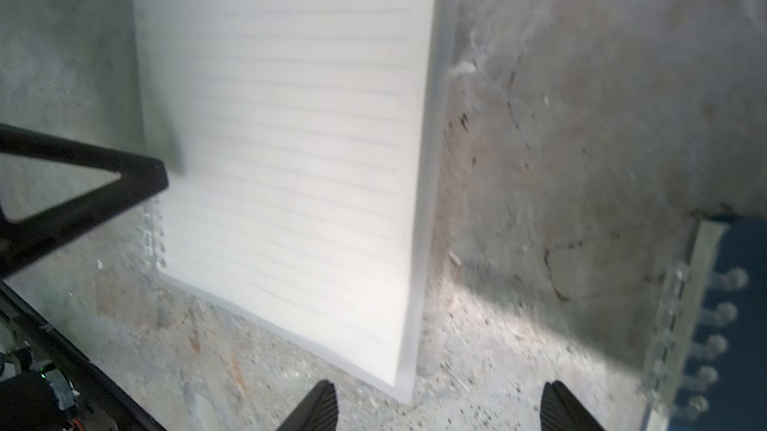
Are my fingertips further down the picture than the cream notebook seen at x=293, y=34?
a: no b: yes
b
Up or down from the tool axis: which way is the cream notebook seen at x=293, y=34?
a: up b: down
a
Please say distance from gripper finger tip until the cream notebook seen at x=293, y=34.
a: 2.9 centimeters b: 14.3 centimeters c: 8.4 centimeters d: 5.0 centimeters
b
